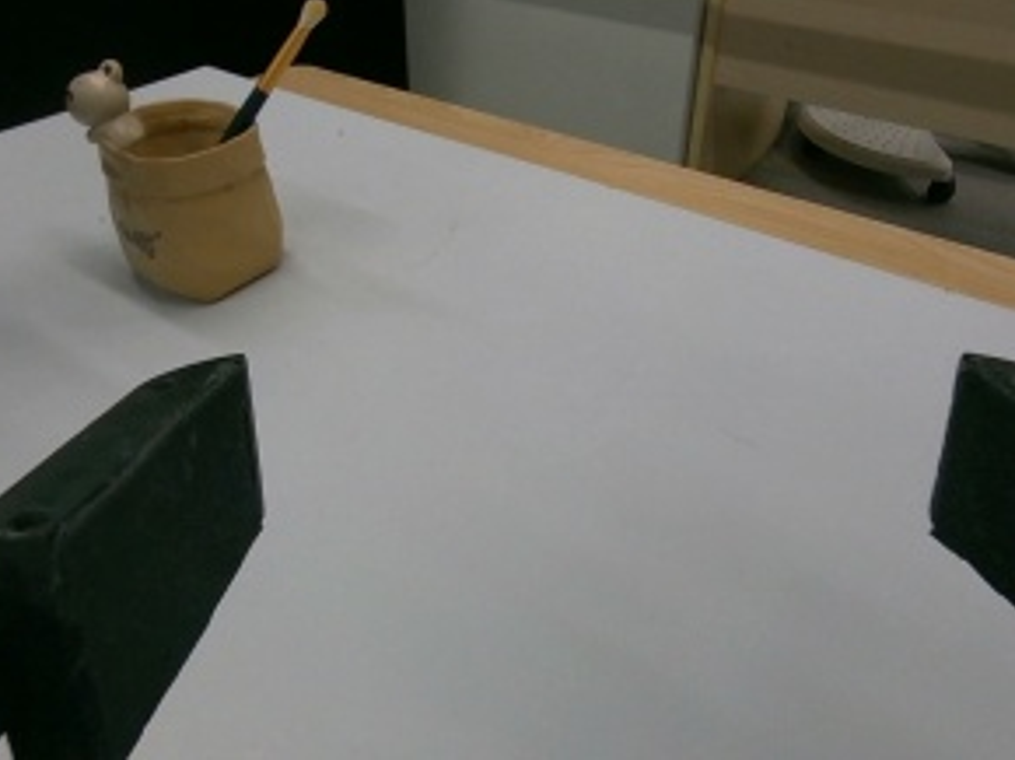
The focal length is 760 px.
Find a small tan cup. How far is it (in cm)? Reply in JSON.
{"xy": [197, 211], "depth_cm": 34.9}
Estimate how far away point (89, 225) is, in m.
0.438
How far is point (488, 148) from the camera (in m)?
0.568
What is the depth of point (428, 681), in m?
0.223
